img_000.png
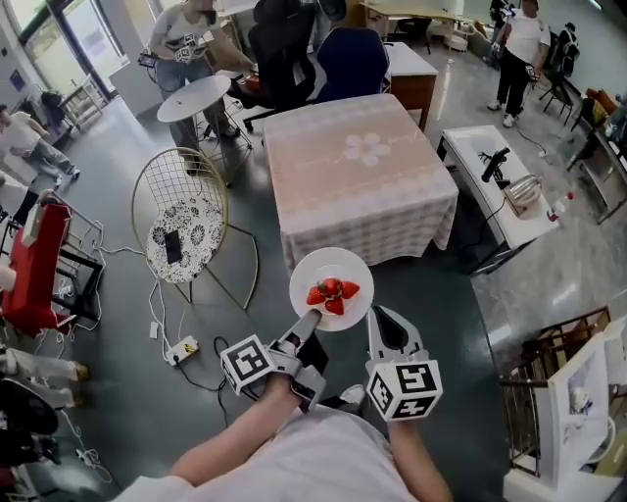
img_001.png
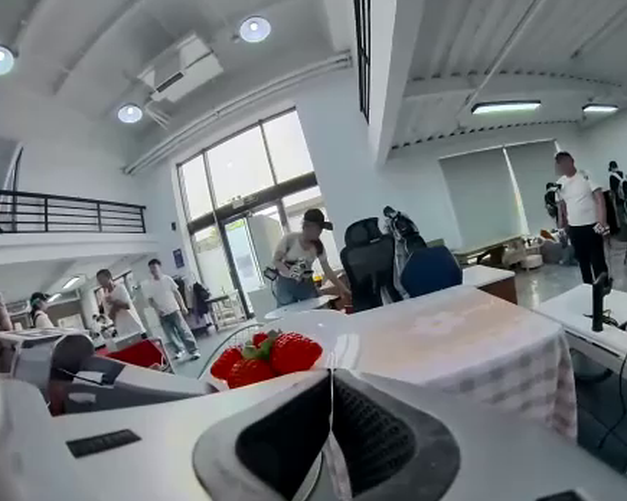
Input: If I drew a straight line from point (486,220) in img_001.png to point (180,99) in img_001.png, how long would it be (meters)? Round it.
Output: 7.2 metres
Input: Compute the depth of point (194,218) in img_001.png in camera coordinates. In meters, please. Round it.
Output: 5.2 metres
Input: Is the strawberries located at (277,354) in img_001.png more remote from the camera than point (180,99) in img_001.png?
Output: No
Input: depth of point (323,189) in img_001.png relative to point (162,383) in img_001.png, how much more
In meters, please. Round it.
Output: 4.2 metres
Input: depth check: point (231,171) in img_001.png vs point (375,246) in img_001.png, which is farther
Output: Point (231,171) in img_001.png
